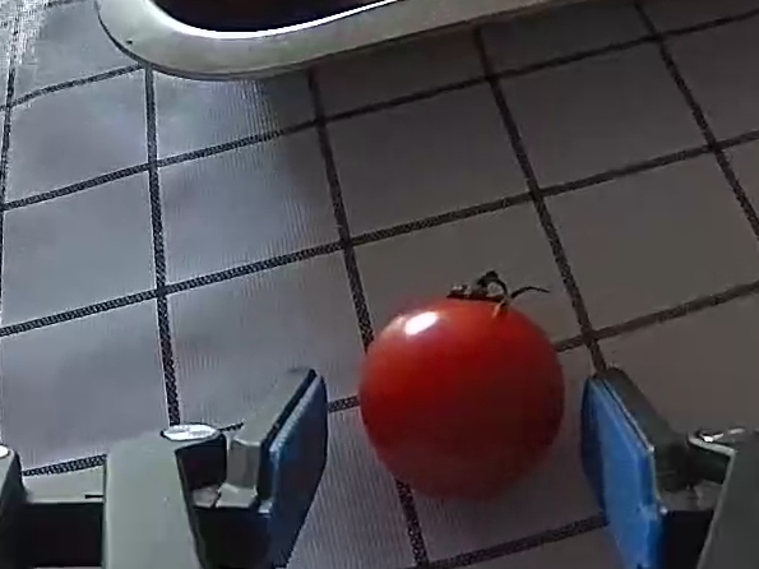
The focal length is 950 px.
Taking the loose tomato at x=462, y=399 as reference, the steel tray at x=243, y=52 appears on the left side in the photo.
the on-screen vertical direction for getting the steel tray at x=243, y=52 to the loose tomato at x=462, y=399 is down
